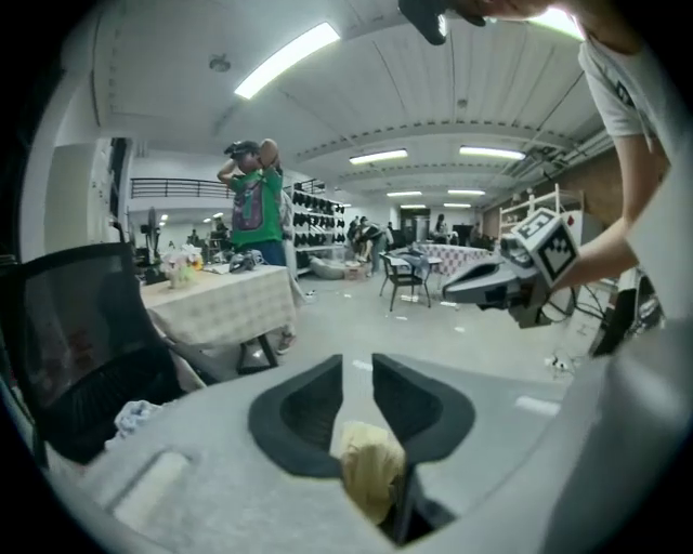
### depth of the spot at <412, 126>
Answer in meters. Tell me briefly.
The depth is 2.16 m.

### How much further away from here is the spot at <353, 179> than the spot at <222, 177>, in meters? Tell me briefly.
Close to 3.54 m.

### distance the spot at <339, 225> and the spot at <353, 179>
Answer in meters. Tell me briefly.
~1.53 m

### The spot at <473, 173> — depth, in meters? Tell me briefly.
3.38 m.

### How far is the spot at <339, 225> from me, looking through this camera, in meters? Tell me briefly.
About 4.53 m from the camera.

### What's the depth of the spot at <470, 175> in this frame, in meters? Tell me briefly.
It's 3.71 m away.

